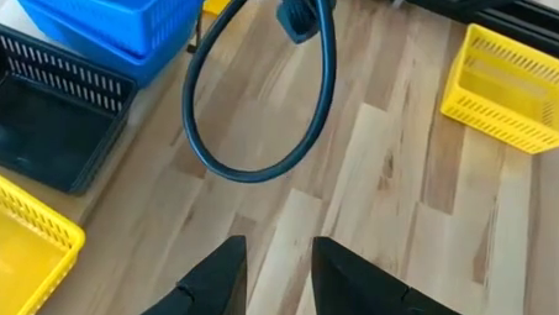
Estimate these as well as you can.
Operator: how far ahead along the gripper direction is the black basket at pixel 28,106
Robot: Approximately 30.6 centimeters
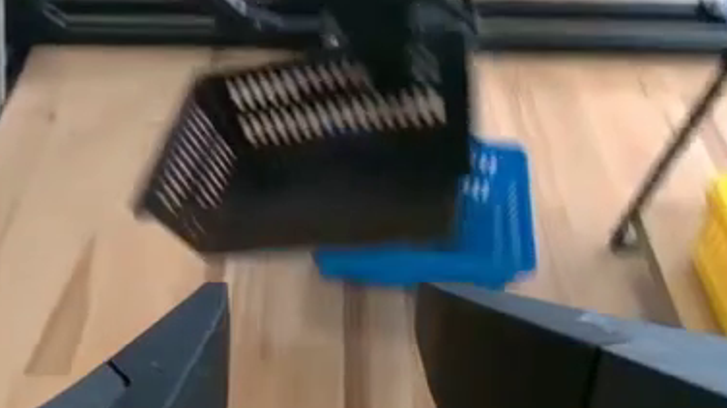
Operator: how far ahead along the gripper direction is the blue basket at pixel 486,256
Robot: Approximately 31.1 centimeters
